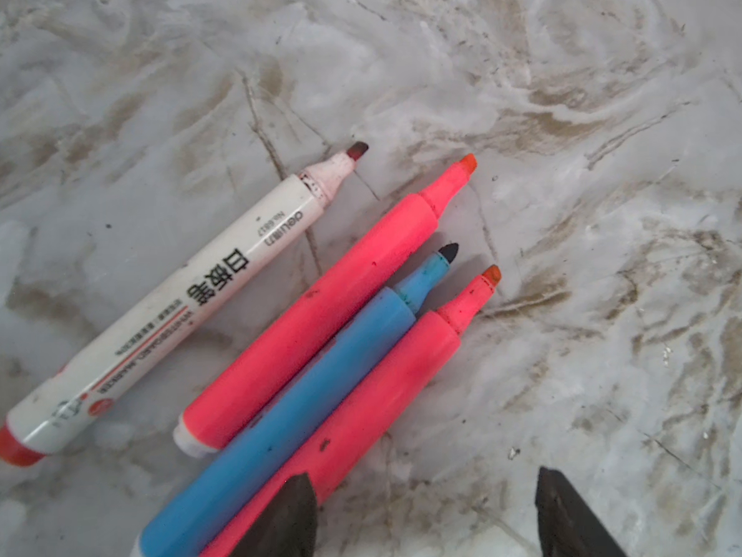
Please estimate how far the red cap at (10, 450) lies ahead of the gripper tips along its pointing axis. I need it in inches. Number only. 0.7
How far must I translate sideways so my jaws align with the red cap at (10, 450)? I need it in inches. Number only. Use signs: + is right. -4.4
